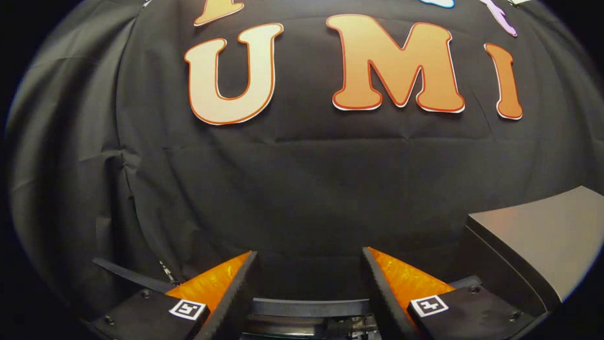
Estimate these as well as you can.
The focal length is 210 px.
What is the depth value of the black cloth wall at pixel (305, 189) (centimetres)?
53.2

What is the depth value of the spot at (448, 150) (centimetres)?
45.5

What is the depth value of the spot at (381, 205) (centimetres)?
51.0

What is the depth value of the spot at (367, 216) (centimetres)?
52.2

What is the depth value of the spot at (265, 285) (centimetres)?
64.1

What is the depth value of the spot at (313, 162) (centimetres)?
51.2

